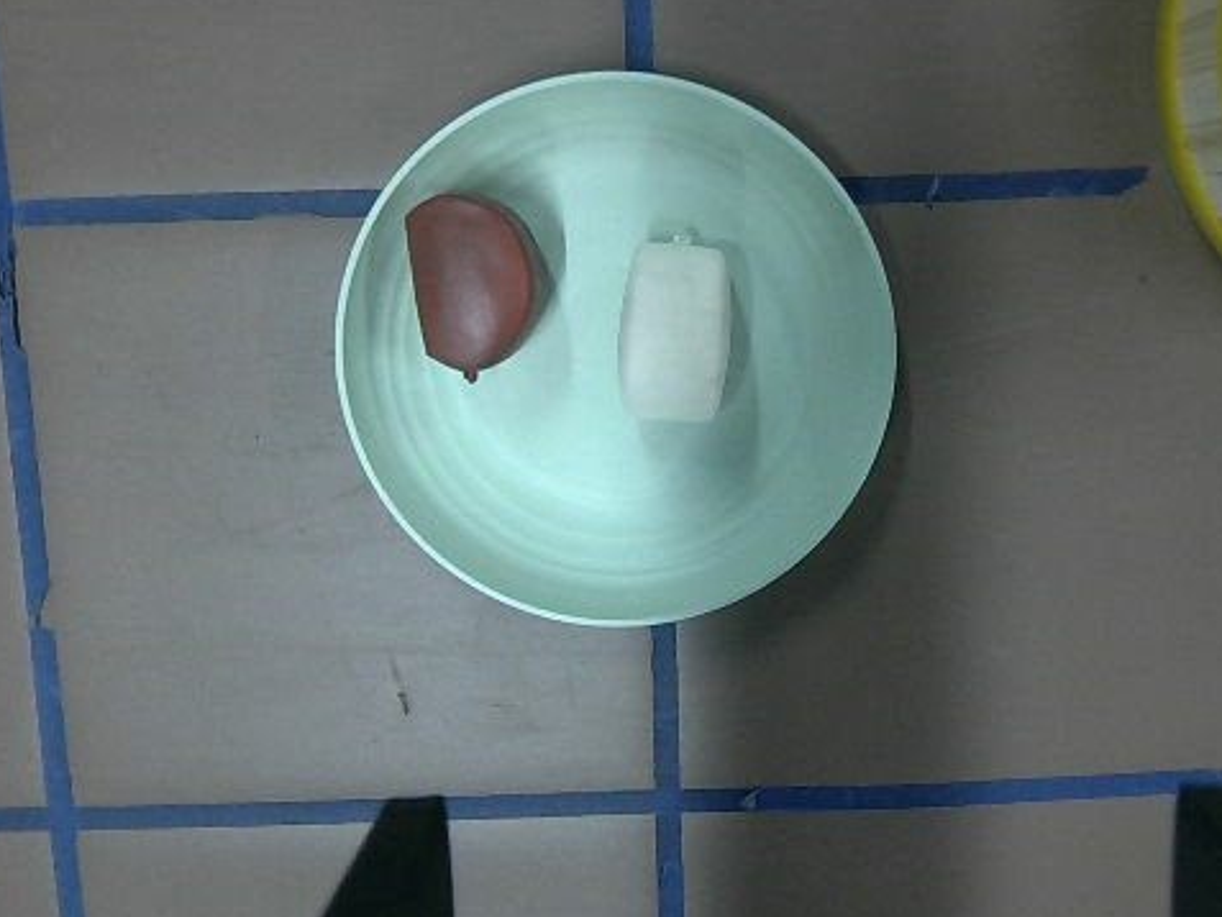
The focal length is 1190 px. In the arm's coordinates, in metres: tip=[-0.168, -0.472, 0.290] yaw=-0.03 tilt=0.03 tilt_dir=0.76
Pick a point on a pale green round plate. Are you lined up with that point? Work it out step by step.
Pale green round plate: at (593, 516)
Spot straight below the gripper: (733, 480)
Offset right in the image ~ -0.054 m
Offset up in the image ~ -0.014 m
Image right, in the arm's axes = (cos(yaw), sin(yaw)) = (cos(-0.03), sin(-0.03)) = (1.000, -0.030)
Image up, in the arm's axes = (-sin(yaw), cos(yaw)) = (0.030, 1.000)
Move = offset right * image right + offset up * image up = -0.054 * (1.000, -0.030) + (-0.014) * (0.030, 1.000) = (-0.054, -0.012) m
Target = tip + move = (-0.168, -0.472) + (-0.054, -0.012) = (-0.222, -0.484) m
Distance to move = sqrt((-0.054)**2 + (-0.012)**2) = 0.055 m
Lined up (within 0.02 m)? 0.055 >= 0.02, so no
